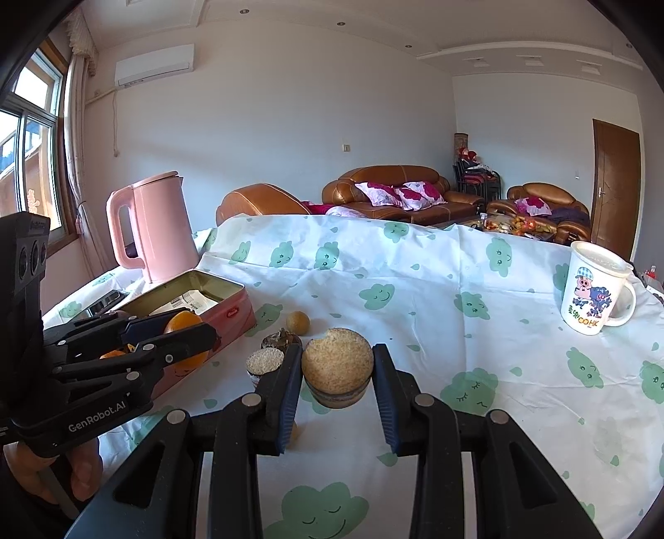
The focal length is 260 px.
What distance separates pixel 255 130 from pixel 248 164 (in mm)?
373

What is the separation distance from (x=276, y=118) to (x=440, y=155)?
2755 mm

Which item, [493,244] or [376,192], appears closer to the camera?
[493,244]

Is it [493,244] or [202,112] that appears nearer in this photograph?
[493,244]

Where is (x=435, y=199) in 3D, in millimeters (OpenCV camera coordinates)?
(1236, -1062, 2836)

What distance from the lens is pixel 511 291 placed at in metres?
0.307

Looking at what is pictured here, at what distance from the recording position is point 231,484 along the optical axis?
0.140 ft

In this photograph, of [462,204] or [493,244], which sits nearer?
[493,244]

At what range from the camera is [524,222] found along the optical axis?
5.410 ft

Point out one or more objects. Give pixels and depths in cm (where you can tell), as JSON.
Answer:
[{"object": "cut brown fruit", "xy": [337, 367], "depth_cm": 10.7}, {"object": "mug", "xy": [594, 288]}]

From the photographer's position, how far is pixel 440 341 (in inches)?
9.37

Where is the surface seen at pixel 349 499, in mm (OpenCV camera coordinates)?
(8, 131, 114)

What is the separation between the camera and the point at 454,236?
36.8cm

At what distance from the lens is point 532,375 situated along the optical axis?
0.174 meters

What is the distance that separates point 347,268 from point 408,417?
0.346 metres

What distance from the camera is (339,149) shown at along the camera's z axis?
270.2 cm

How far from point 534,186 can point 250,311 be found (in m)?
4.116

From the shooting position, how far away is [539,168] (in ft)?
8.751
